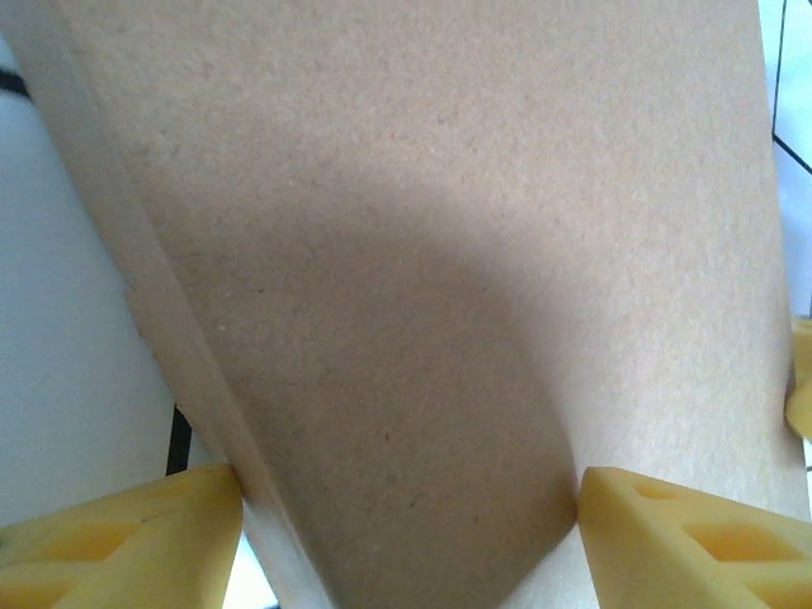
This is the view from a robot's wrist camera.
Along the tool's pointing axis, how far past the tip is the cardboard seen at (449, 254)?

approximately 0.8 cm

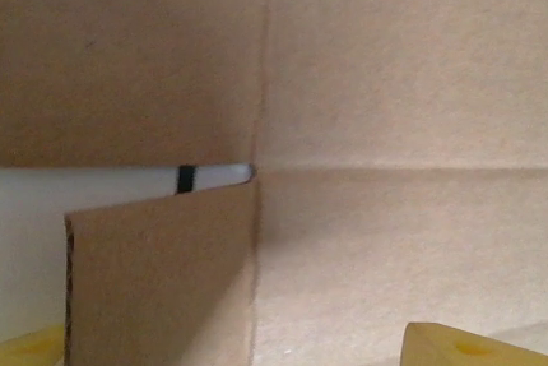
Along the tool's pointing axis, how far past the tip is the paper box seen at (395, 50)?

approximately 5.2 cm

